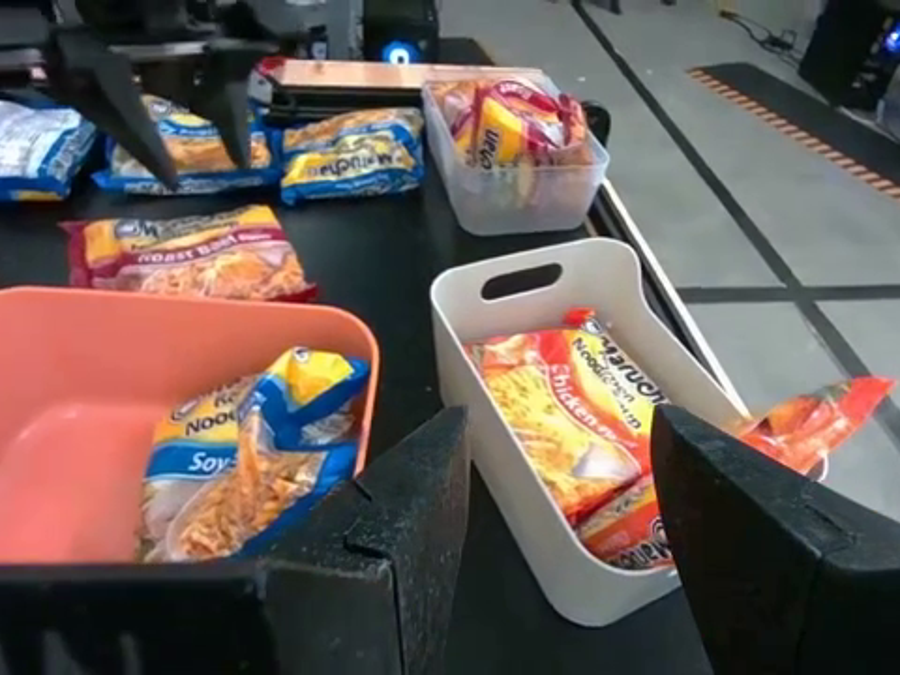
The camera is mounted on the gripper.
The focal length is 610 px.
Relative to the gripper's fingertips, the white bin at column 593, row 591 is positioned 0.02 m right, 0.13 m down and 0.10 m forward.
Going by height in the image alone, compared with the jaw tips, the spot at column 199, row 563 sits lower.
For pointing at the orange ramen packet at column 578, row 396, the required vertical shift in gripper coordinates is down.
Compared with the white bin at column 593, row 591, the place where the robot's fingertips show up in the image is higher.
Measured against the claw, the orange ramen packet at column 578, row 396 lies right.
